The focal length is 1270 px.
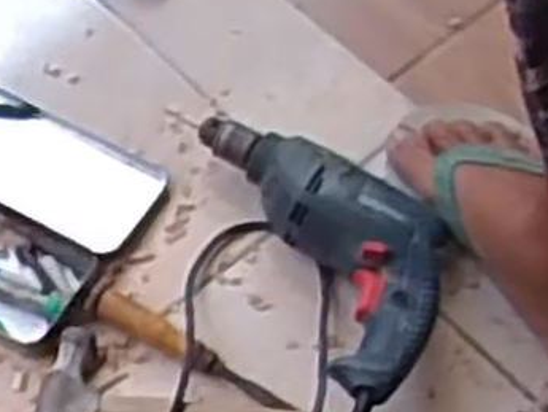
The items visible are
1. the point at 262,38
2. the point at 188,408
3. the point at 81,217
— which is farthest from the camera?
the point at 262,38

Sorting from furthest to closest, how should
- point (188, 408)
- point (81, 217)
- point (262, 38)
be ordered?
point (262, 38) → point (81, 217) → point (188, 408)

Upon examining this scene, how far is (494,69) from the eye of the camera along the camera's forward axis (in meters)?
1.11

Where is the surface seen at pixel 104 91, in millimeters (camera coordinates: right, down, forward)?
(-145, -98, 1074)

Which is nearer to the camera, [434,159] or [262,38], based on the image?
[434,159]

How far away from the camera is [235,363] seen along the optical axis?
3.103ft

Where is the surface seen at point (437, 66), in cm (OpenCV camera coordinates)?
(14.1, -12.1, 112.0)

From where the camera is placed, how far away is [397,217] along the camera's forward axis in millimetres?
952

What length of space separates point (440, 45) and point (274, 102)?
0.17m

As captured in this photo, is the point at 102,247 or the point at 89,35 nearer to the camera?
the point at 102,247

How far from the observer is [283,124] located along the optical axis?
1060 mm

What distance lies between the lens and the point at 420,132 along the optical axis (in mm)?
1032

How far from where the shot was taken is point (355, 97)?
1.07 m

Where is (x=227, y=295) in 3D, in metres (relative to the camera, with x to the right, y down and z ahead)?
(-0.036, 0.069, 0.976)

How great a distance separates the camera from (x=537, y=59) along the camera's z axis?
0.64 metres

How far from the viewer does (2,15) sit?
114.5 cm

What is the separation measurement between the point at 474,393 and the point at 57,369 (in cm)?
30.4

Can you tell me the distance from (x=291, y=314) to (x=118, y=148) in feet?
0.67

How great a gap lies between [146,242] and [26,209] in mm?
101

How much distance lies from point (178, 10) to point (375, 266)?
0.34 m

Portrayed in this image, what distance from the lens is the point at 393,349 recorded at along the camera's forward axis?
868 mm

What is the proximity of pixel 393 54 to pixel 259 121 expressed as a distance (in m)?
0.15
